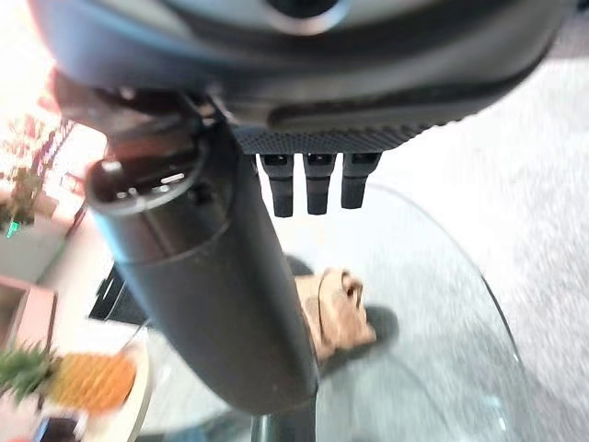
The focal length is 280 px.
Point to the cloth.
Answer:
(335, 308)

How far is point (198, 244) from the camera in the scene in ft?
0.168

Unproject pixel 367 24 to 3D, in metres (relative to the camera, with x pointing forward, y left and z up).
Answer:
(0.044, -0.012, 0.032)

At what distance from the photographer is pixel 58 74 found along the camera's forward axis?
41 mm

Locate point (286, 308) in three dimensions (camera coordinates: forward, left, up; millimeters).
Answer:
(79, 1, -23)

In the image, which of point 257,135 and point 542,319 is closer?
point 257,135

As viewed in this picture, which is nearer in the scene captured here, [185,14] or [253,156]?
[185,14]

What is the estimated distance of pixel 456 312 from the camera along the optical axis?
1.684ft

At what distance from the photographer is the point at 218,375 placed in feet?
0.234

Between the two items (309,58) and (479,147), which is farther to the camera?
(479,147)

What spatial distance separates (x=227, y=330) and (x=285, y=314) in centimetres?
2.0

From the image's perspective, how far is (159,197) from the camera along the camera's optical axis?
48mm

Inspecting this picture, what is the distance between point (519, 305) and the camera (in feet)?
1.743

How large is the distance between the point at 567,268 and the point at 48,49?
708 mm

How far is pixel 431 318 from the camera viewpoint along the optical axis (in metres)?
0.521

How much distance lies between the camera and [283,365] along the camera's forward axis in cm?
8.2

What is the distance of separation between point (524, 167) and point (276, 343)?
0.742m
